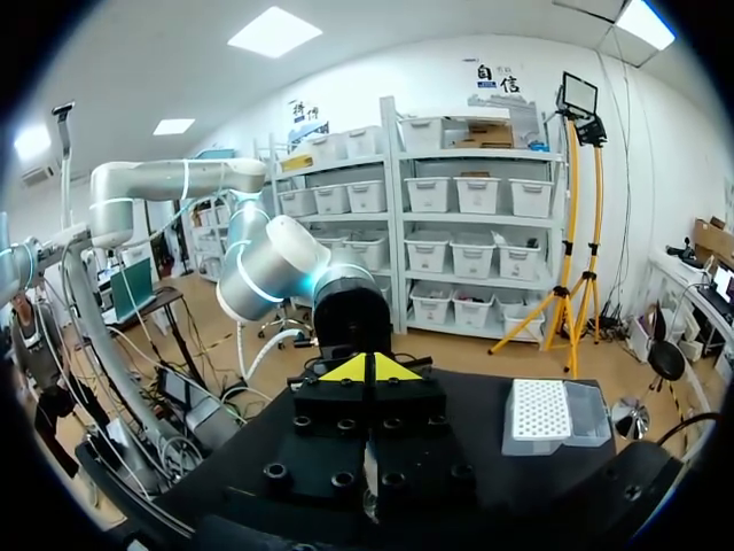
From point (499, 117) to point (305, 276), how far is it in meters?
1.60

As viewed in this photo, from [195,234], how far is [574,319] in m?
5.29

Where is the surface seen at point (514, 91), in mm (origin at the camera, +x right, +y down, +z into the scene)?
(1170, -1454, 1322)

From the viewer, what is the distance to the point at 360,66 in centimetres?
179.7

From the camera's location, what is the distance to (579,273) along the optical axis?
1.48 m

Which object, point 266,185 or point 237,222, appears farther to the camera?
point 266,185

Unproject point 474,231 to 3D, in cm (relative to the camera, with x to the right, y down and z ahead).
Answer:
(79.2, -28.8, 174.2)

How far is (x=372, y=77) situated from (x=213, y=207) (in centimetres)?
252.4

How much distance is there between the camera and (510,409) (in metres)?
0.30

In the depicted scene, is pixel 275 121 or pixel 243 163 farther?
pixel 275 121

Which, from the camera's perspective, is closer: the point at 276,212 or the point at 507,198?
the point at 507,198

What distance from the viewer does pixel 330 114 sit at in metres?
2.11

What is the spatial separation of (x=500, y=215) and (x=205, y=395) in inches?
76.23

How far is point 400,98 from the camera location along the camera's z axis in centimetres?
177.4

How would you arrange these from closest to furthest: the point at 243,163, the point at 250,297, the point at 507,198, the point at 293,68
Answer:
the point at 250,297 → the point at 243,163 → the point at 507,198 → the point at 293,68

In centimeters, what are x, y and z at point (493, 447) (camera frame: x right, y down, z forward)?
(20.0, 29.2, 27.7)

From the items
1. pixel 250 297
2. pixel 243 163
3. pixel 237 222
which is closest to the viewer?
pixel 250 297

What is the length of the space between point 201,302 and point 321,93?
3035 millimetres

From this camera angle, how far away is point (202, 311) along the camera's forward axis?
2452 millimetres

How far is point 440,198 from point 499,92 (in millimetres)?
1167

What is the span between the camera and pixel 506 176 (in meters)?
1.58

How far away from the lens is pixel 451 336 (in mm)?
1823

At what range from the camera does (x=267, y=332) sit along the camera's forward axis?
2.04 metres
